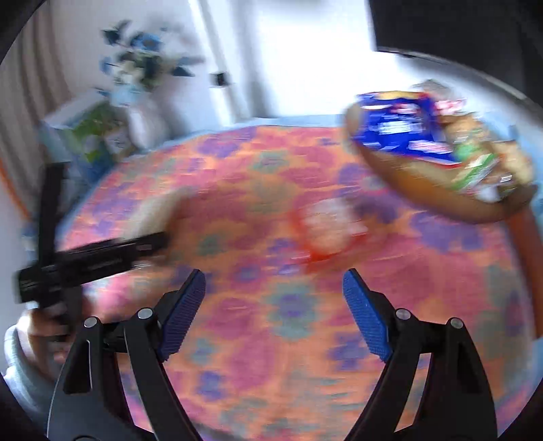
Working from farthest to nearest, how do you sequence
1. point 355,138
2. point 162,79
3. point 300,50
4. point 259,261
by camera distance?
point 162,79 > point 300,50 > point 259,261 > point 355,138

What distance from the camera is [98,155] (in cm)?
49.1

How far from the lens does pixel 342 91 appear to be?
0.37 metres

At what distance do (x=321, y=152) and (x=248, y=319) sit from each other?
0.23m

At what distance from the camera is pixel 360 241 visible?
6.40 inches

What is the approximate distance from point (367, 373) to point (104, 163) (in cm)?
80.2

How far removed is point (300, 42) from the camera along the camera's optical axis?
1.025 feet

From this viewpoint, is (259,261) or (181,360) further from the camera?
(259,261)

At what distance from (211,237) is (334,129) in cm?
25.8

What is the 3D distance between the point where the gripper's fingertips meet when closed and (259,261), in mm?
44

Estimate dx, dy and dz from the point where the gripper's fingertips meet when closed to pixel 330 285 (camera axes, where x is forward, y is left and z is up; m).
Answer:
(0.013, -0.042, -0.011)

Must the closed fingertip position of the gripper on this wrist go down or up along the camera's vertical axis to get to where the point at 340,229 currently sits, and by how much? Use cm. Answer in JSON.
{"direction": "up", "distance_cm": 2.8}

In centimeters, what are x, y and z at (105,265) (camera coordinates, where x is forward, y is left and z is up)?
(12.6, 13.2, -3.7)

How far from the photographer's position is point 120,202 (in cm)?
31.1

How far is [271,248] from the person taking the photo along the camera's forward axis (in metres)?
0.18

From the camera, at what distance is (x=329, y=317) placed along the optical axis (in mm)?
125

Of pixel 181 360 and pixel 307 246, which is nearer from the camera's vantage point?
pixel 181 360

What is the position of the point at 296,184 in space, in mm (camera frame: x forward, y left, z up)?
(236, -29, 40)

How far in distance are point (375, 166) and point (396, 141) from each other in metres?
0.03

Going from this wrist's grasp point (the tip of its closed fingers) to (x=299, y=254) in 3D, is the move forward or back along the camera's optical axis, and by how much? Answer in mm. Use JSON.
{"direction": "forward", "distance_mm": 39}

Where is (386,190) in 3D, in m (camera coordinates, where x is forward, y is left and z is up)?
(0.196, -0.122, 0.031)

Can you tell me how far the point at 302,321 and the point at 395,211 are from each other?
0.13 m

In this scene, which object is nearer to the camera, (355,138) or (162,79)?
(355,138)

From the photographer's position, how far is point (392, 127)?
0.12 meters

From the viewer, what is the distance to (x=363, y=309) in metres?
0.08

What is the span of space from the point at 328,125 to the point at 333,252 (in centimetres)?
25.9

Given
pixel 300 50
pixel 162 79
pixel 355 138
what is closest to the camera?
pixel 355 138
